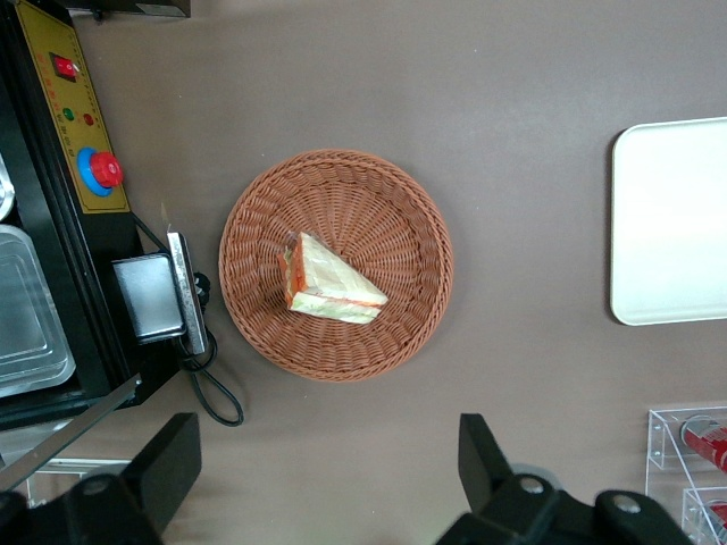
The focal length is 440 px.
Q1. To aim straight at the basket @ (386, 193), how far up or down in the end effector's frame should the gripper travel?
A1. 0.092m up

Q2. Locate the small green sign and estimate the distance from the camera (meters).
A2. no small green sign in this image

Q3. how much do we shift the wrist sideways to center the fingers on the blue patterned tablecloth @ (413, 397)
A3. can't see any blue patterned tablecloth

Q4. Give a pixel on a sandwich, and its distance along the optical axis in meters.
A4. (328, 282), 0.503m

